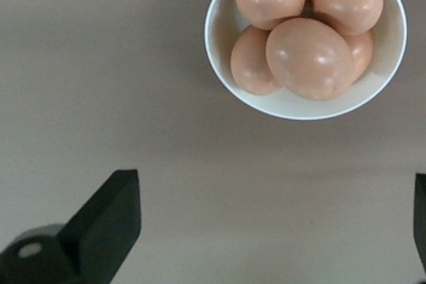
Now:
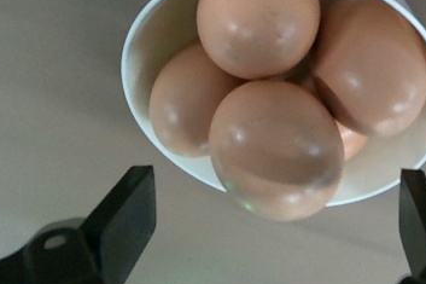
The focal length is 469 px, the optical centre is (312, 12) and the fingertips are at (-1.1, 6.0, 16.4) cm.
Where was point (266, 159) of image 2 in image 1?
[303, 61]
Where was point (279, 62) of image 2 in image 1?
[289, 9]
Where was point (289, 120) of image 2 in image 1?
[306, 35]
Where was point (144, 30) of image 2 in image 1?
[214, 24]
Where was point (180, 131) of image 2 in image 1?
[255, 79]
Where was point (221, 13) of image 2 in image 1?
out of view
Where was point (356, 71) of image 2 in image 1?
[337, 1]
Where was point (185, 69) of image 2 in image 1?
[245, 42]
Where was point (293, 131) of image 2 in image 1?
[313, 41]
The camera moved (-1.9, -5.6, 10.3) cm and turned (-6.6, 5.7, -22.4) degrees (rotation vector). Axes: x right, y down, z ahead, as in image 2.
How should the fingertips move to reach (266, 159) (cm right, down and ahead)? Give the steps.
In image 1: (303, 61)
Lens distortion: small
Corrected for the turn = (303, 61) rotated by (6.6, -5.7, 22.4) degrees = (250, -8)
Shift in y = -8 - 159 = -167 px
Pixels from centre = -8 - 12 = -20 px
Depth = (focal length * move down - pixels from centre * move ahead) / shift = (469 * (-5.6) - (-20) * 10.3) / (-167) = (-2626.4 - (-206)) / (-167) = -2420.4 / (-167) = 14.5 cm
Right of the camera = (x - centre x) * depth / focal length = (266 - 312) * 14.5 / 469 = -1.4 cm
Down from the camera = (y - centre y) * depth / focal length = (159 - 12) * 14.5 / 469 = 4.5 cm
Offset = (right, down, depth) - fingertips = (-1.4, 4.5, 14.5) - (-1.1, 6.0, 16.4) = (-0.3, -1.5, -1.9) cm
Between the fingers? maybe
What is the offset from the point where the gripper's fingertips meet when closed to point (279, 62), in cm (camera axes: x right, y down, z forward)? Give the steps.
In image 1: (289, 9)
Lens distortion: small
Corrected for the turn = (289, 9) rotated by (6.6, -5.7, 22.4) degrees = (256, -62)
Shift in y = -62 - 62 = -124 px
Pixels from centre = -62 - 12 = -74 px
Depth = (focal length * move down - pixels from centre * move ahead) / shift = (469 * (-5.6) - (-74) * 10.3) / (-124) = (-2626.4 - (-762.2)) / (-124) = -1864.2 / (-124) = 15.0 cm
Right of the camera = (x - centre x) * depth / focal length = (279 - 312) * 15.0 / 469 = -1.1 cm
Down from the camera = (y - centre y) * depth / focal length = (62 - 12) * 15.0 / 469 = 1.6 cm
Offset = (right, down, depth) - fingertips = (-1.1, 1.6, 15.0) - (-1.1, 6.0, 16.4) = (0.0, -4.4, -1.4) cm
Between the fingers? no
